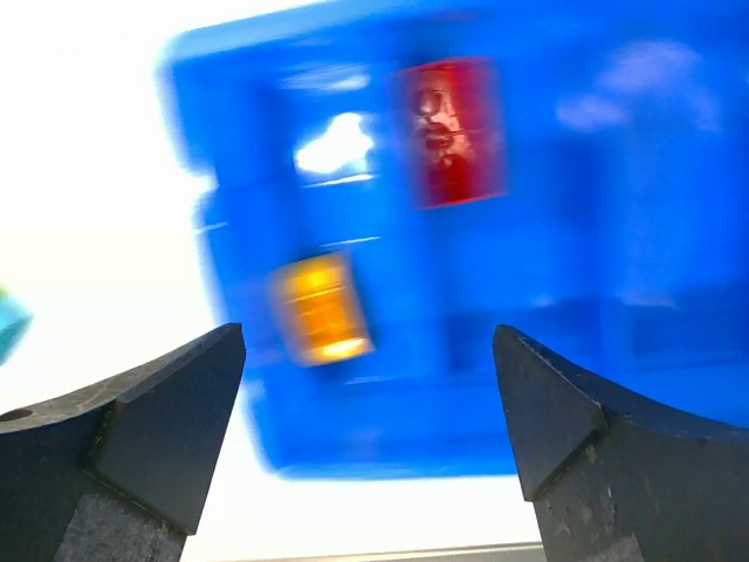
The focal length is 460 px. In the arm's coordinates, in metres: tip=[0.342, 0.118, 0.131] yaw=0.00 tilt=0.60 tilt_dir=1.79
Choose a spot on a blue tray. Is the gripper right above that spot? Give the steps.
Blue tray: pixel (610, 252)
Going straight down, the gripper lands at: (407, 254)
Offset right in the image: about 0.109 m
Offset up in the image: about 0.004 m
Image right, in the arm's axes = (cos(yaw), sin(yaw)) = (cos(0.00), sin(0.00)) = (1.000, 0.000)
Image up, in the arm's axes = (-sin(yaw), cos(yaw)) = (0.000, 1.000)
Move = offset right * image right + offset up * image up = 0.109 * (1.000, 0.000) + 0.004 * (0.000, 1.000) = (0.109, 0.004) m
Target = tip + move = (0.342, 0.118) + (0.109, 0.004) = (0.451, 0.122) m
Length of the move = sqrt(0.109^2 + 0.004^2) = 0.109 m
Lined up (within 0.02 m)? 0.109 >= 0.02, so no
